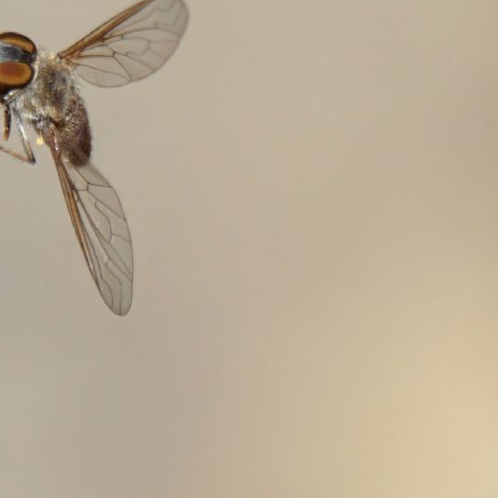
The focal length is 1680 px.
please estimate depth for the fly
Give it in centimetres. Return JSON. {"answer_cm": 6.5}
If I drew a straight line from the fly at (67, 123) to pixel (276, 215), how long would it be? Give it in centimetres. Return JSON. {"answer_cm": 1.3}
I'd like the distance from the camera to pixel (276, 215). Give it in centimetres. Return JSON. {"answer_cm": 7.4}
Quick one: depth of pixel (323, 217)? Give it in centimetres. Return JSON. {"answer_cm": 7.4}
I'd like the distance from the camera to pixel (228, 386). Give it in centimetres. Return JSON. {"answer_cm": 6.9}
